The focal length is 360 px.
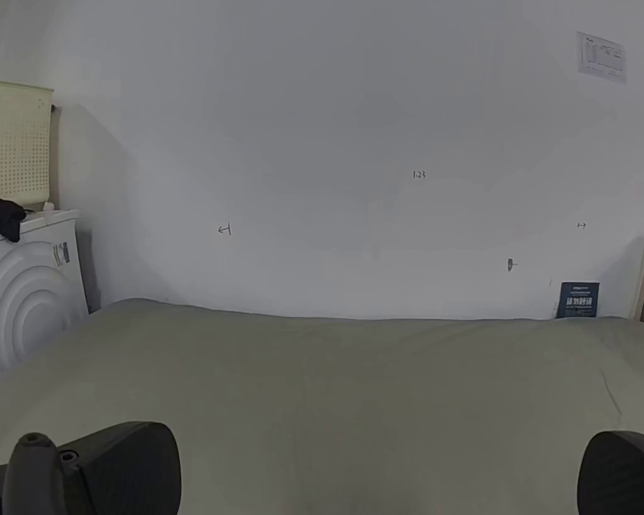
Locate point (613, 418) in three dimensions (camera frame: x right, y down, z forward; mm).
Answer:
(578, 335, 506)

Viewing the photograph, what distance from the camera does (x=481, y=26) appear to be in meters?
0.92

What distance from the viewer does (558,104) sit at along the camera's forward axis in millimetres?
931

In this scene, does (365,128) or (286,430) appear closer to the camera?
(286,430)

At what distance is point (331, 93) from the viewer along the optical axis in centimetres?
104.3

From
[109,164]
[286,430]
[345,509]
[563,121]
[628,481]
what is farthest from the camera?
[109,164]

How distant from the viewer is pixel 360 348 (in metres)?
0.90

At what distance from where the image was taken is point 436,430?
576mm

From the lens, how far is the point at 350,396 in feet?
2.29

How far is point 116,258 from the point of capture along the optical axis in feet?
4.22

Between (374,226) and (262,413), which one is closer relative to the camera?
(262,413)

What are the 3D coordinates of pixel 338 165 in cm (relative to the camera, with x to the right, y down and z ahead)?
(4.8, -28.6, 109.0)

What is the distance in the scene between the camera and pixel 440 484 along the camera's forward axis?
45.2 centimetres

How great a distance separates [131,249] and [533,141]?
1.48 metres

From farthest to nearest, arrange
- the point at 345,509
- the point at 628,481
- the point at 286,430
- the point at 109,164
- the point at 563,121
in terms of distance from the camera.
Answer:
1. the point at 109,164
2. the point at 563,121
3. the point at 286,430
4. the point at 345,509
5. the point at 628,481

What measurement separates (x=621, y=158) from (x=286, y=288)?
1287 millimetres

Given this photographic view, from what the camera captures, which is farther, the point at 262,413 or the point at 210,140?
the point at 210,140

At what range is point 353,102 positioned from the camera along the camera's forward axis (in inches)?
40.93

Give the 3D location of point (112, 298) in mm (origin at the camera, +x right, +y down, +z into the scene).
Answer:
(-876, 163, 1333)

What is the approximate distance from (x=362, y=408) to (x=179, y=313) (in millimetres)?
718

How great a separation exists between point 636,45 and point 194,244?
5.913ft

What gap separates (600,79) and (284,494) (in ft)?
4.83

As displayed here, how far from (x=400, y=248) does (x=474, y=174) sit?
1.114 feet
